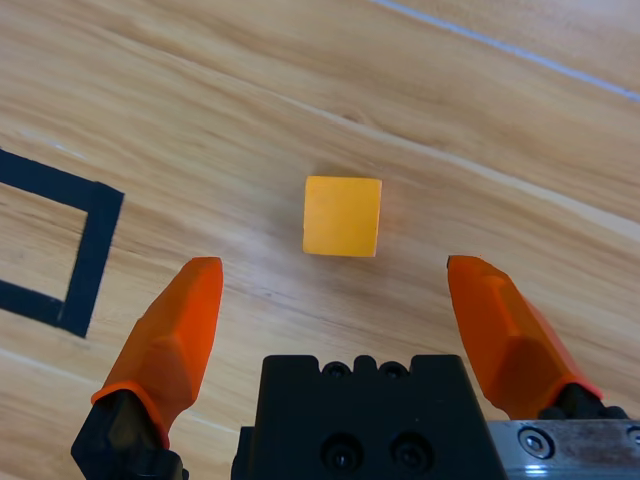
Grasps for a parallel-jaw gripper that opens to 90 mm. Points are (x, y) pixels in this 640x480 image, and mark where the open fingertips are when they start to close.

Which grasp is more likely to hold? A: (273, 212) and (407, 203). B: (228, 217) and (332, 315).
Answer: A

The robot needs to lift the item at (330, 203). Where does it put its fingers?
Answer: [[288, 211], [392, 214]]

